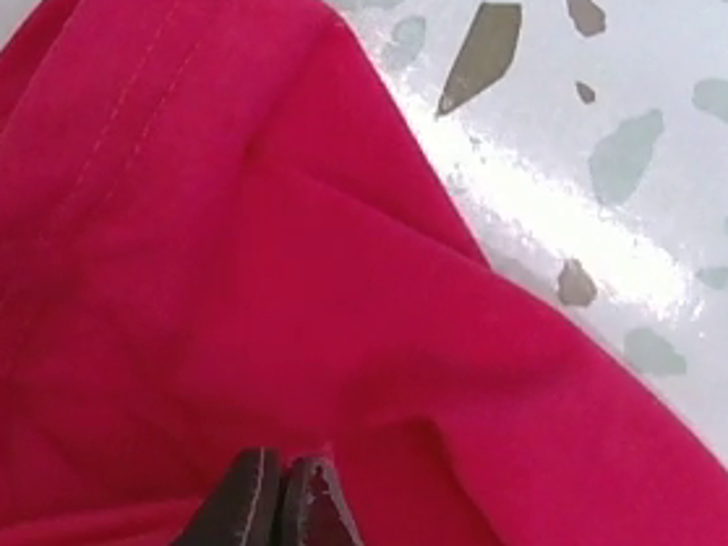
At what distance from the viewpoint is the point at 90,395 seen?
19.4cm

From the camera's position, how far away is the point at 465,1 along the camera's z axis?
20.3 centimetres

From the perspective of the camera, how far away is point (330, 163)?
0.197 m

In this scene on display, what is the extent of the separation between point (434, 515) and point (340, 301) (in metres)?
0.050

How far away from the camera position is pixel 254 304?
196mm

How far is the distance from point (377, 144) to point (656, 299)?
7.3cm

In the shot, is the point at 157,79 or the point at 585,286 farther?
the point at 585,286

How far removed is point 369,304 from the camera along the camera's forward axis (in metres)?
0.200

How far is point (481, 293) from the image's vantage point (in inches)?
8.04

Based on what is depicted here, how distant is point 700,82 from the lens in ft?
0.709

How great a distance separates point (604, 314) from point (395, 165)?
0.193 ft

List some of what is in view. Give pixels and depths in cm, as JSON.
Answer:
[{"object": "shirt", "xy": [168, 197], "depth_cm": 18.0}]

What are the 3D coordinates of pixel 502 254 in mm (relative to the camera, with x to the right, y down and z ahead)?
(29, -4, 215)

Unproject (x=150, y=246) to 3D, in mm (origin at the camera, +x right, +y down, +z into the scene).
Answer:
(-39, -5, 183)

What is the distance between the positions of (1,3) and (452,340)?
107 mm

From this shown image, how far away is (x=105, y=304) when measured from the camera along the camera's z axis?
0.608 feet

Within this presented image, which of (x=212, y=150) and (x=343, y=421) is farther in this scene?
(x=343, y=421)

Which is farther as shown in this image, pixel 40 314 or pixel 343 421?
pixel 343 421
